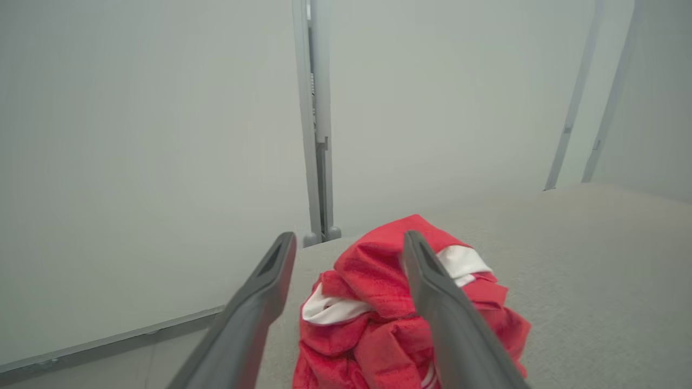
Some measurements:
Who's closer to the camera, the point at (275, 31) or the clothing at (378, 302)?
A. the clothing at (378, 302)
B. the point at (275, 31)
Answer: A.
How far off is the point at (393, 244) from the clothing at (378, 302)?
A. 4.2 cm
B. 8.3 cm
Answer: A.
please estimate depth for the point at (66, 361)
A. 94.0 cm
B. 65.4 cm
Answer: B.
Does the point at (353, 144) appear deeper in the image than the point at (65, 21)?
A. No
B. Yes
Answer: B.
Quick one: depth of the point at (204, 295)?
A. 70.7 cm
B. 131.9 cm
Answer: A.
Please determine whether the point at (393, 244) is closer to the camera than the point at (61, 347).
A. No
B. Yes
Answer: B.
